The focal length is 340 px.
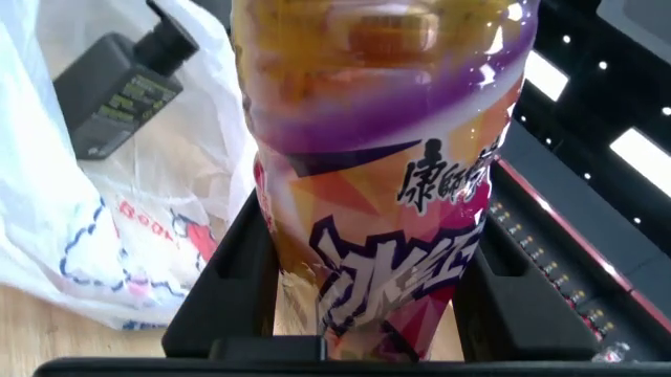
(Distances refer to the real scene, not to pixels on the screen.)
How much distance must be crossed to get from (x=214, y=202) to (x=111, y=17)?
191 mm

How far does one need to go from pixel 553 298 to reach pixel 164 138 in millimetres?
383

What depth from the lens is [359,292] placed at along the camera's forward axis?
0.079 meters

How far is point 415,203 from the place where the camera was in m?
0.067

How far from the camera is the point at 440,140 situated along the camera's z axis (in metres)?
0.061

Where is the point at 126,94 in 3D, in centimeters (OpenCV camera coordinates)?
(-14.9, -6.8, 24.3)

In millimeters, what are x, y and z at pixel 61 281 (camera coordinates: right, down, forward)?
(-129, 44, 161)

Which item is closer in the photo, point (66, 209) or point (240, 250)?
point (240, 250)

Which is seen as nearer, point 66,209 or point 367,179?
point 367,179

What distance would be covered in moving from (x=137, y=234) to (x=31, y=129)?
0.364ft

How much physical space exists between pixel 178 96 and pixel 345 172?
1.131 ft

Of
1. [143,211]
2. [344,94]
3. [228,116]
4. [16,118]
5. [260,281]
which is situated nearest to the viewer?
[344,94]

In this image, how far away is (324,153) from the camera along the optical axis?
0.203ft

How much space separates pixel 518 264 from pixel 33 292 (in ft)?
0.640

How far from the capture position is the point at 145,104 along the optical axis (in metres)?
0.265

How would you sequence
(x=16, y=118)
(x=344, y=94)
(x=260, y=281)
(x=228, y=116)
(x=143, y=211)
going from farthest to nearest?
(x=228, y=116) → (x=143, y=211) → (x=16, y=118) → (x=260, y=281) → (x=344, y=94)

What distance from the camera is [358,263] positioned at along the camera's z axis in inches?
2.92

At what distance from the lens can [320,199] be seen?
0.222 ft

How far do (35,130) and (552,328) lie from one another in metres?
0.240

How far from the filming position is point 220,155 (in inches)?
14.92

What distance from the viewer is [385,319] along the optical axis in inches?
3.32

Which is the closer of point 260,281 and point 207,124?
point 260,281

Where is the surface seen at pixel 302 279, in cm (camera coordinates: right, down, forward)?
(-0.8, 2.2, 8.5)
